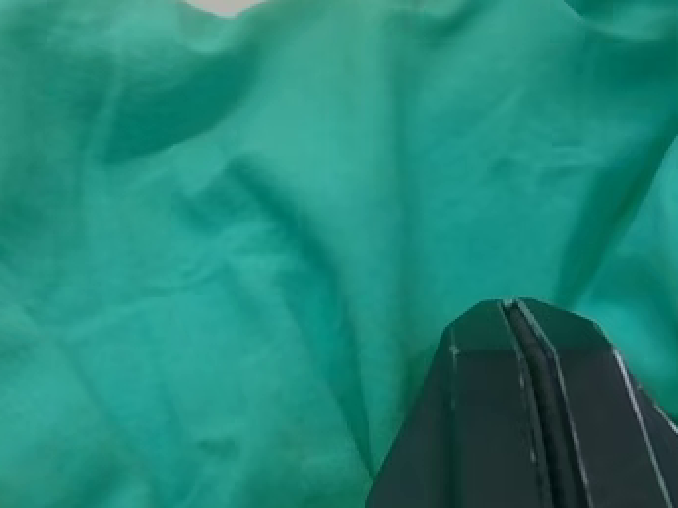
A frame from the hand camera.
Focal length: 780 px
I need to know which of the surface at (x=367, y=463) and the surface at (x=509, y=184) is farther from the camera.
the surface at (x=509, y=184)

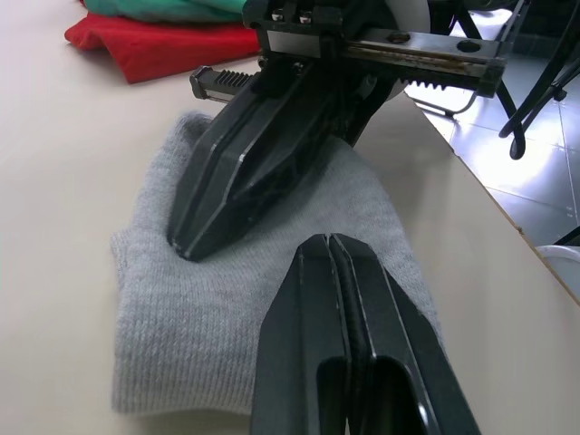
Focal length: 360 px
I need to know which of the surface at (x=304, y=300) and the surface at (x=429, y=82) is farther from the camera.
the surface at (x=429, y=82)

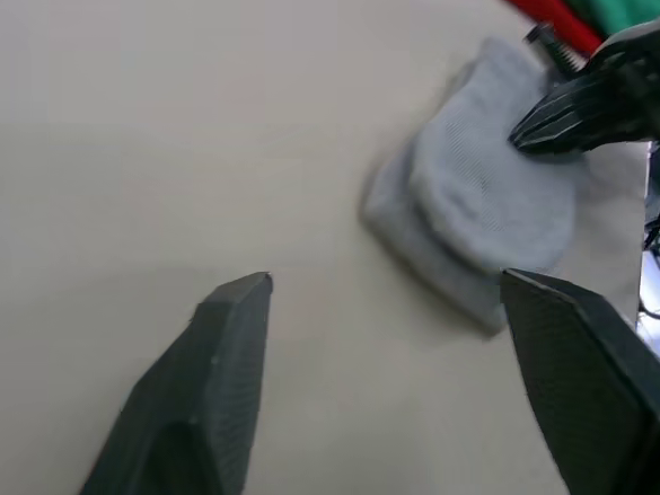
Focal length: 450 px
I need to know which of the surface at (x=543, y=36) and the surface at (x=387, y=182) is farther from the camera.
the surface at (x=543, y=36)

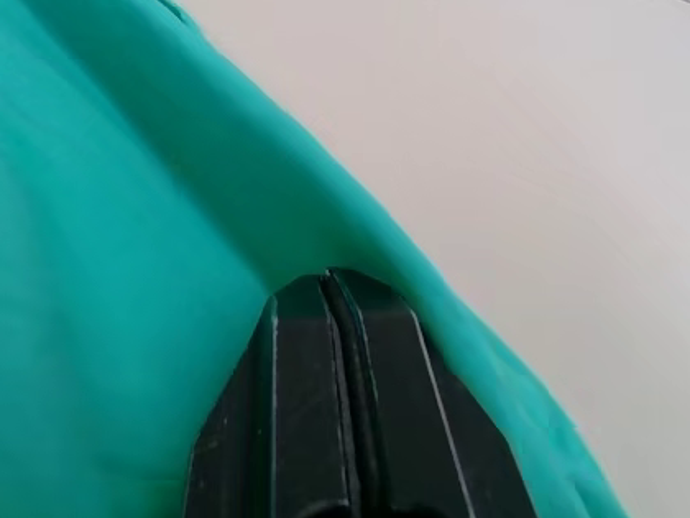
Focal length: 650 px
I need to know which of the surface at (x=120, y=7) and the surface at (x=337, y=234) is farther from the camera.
the surface at (x=120, y=7)

